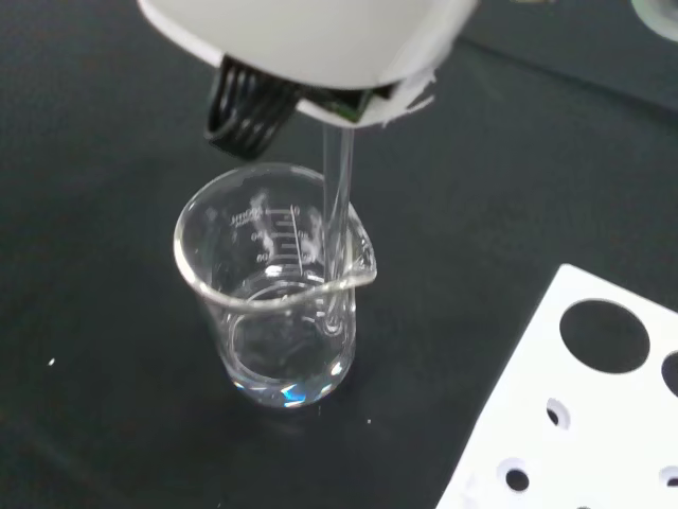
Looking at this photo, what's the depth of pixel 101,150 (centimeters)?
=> 39.5
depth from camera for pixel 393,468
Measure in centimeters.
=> 28.5
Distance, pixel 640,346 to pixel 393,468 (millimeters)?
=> 118
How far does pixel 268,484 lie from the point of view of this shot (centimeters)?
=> 28.2
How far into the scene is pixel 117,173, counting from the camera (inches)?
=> 15.1
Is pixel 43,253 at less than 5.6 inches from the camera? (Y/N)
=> N
